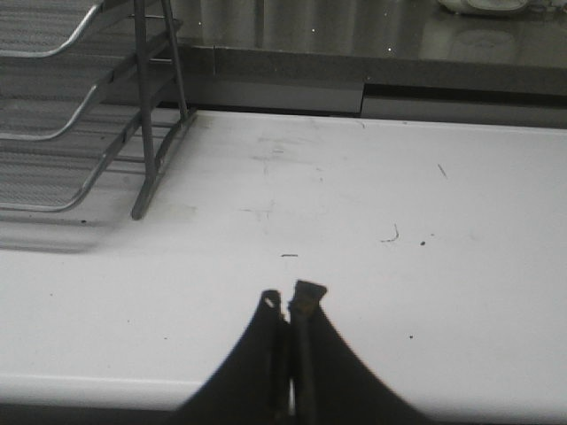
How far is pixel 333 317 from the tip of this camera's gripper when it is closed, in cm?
22.5

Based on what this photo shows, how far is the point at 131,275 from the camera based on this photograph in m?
0.36

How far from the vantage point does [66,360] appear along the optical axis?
0.29 meters

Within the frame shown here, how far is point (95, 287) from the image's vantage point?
0.35 meters

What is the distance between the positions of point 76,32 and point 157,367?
0.835 feet

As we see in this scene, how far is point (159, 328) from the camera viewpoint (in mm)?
315

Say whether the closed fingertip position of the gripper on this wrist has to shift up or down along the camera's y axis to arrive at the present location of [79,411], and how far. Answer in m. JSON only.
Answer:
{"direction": "down", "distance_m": 0.099}

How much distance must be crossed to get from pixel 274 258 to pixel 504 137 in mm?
447

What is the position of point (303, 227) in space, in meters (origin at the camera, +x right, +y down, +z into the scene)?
(0.022, 0.024, 0.431)

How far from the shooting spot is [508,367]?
0.30 metres

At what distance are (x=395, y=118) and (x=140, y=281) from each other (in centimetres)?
47.6

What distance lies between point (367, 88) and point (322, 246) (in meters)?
0.35

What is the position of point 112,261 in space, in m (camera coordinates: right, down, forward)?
(-0.143, 0.050, 0.373)

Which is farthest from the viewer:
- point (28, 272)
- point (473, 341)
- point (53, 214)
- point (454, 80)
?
point (454, 80)

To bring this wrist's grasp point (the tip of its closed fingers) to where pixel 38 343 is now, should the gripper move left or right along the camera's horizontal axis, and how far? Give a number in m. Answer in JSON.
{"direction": "left", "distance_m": 0.168}

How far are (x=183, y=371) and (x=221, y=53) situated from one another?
0.46 m

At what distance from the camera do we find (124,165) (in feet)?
1.68

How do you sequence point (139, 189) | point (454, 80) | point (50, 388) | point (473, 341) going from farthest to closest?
point (454, 80)
point (139, 189)
point (473, 341)
point (50, 388)

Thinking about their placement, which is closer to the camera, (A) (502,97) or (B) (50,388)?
(B) (50,388)

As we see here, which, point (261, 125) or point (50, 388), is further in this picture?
point (261, 125)

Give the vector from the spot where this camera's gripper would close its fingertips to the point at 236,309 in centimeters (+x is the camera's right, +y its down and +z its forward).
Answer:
(-3.7, 5.0, 21.8)

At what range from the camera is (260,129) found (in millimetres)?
624

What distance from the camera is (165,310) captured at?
330mm

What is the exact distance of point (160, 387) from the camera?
0.28m

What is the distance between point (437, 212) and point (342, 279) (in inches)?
6.22

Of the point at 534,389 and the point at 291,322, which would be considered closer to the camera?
the point at 291,322

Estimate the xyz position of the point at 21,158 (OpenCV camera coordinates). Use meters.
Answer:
(-0.292, -0.050, 0.496)
